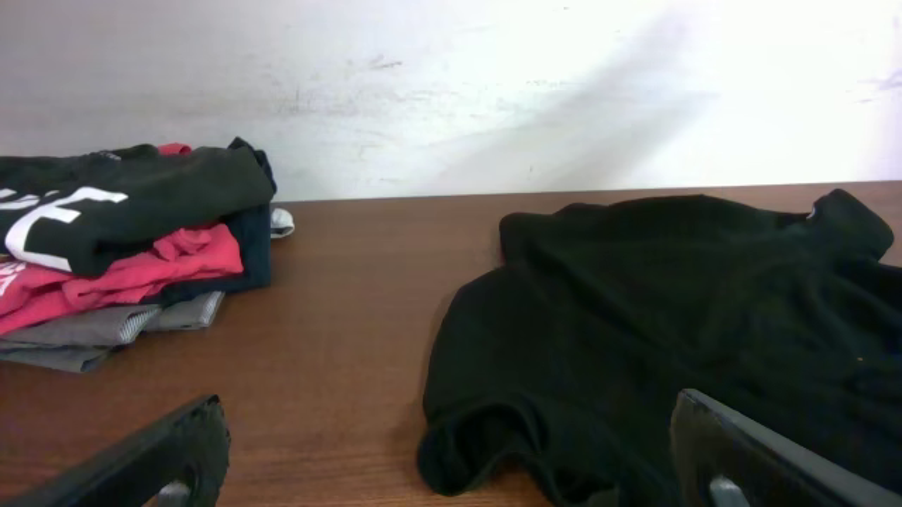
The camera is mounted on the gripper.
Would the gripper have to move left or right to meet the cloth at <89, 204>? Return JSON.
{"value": "left"}

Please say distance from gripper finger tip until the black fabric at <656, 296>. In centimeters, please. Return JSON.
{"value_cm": 36.3}

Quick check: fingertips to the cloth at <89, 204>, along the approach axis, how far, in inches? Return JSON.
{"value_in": 9.9}

